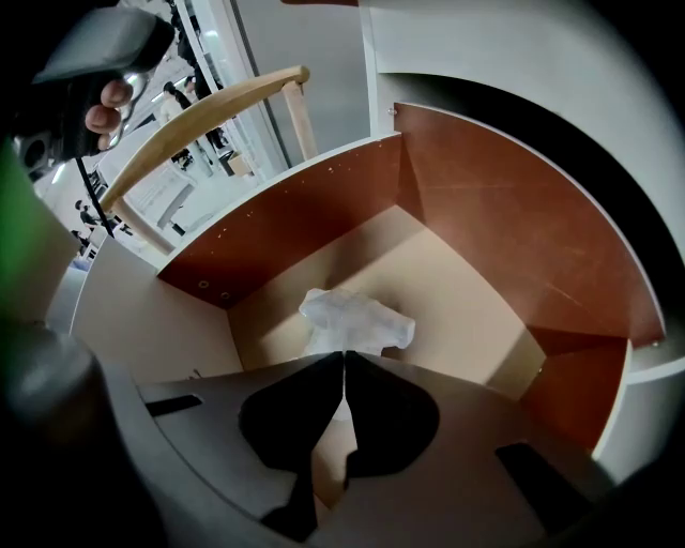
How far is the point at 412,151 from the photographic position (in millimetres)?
136

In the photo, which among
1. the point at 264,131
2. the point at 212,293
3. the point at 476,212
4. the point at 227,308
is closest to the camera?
the point at 476,212

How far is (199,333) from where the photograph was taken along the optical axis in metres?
0.119

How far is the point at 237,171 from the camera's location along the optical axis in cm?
100.0

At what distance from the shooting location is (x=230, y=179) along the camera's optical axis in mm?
1427

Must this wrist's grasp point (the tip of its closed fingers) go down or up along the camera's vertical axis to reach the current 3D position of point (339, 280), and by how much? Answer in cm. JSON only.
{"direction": "up", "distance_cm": 4.4}

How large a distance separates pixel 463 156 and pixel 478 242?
8.3cm

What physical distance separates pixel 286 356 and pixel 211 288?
0.108m

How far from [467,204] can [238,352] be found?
0.285 metres

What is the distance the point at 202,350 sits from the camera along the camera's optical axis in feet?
0.365

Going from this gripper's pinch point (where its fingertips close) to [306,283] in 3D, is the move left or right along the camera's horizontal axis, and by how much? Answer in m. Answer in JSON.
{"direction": "left", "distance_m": 0.036}

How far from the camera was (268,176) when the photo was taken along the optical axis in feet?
2.573

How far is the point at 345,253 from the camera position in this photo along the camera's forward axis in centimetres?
19.0

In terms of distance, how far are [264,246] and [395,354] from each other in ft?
0.532

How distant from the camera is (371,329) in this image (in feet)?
0.394

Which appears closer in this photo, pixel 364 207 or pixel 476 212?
pixel 476 212

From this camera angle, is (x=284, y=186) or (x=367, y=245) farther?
(x=367, y=245)

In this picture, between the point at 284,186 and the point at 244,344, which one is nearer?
the point at 284,186

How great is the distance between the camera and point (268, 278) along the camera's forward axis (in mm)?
184

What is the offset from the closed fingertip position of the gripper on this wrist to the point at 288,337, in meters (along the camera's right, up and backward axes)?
(-0.051, -0.015, -0.050)

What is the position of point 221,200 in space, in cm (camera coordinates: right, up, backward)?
(-117.4, 68.5, -124.1)

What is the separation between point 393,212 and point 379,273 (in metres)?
0.094

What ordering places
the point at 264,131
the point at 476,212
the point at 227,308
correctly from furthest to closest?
the point at 264,131 → the point at 227,308 → the point at 476,212

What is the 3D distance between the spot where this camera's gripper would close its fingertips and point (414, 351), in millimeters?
79

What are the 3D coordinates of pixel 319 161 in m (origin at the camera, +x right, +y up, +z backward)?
(-0.021, 0.094, -0.120)

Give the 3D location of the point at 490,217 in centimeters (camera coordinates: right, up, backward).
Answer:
(12.7, 4.8, -10.8)

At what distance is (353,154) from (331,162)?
0.024 m
